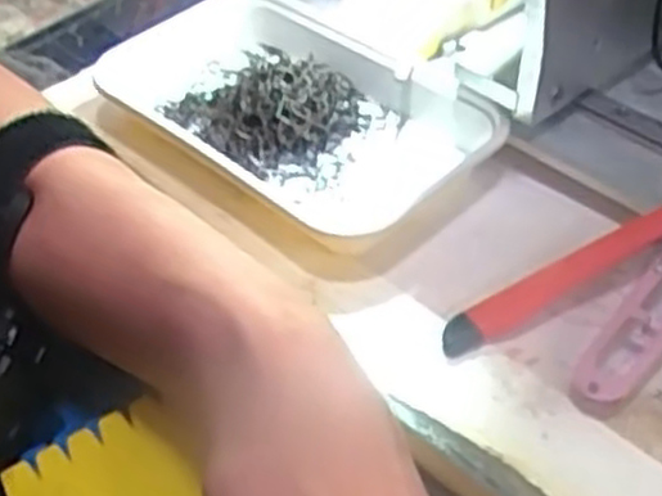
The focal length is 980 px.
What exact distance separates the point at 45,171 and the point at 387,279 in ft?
0.439

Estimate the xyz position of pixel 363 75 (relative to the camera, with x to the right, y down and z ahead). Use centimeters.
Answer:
(1.5, -8.0, 45.3)

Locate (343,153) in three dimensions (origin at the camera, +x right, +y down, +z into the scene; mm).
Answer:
(6, -41, 423)

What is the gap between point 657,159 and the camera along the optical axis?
1.290ft

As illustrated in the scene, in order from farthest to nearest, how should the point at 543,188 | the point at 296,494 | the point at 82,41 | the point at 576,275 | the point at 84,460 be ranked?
1. the point at 82,41
2. the point at 543,188
3. the point at 576,275
4. the point at 84,460
5. the point at 296,494

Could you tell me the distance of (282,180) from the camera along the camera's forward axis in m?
0.415

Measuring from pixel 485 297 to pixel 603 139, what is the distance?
99 mm

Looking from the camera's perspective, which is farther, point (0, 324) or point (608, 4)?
point (608, 4)

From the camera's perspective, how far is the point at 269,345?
10.70 inches

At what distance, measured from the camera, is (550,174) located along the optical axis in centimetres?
40.7

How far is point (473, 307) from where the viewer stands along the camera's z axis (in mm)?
353

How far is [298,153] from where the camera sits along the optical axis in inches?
16.70

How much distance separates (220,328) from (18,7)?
0.336 metres

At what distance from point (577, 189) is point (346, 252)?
9.8cm

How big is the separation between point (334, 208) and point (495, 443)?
0.429ft

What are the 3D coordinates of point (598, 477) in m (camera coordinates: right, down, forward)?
(0.083, 0.071, 0.306)

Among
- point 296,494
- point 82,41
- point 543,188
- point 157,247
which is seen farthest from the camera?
point 82,41

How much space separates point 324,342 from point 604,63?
215 mm

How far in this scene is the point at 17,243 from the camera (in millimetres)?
305

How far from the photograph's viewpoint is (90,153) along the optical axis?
1.054 ft

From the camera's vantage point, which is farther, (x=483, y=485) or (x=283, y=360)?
(x=483, y=485)

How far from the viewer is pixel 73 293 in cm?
30.1

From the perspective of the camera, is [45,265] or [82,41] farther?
[82,41]
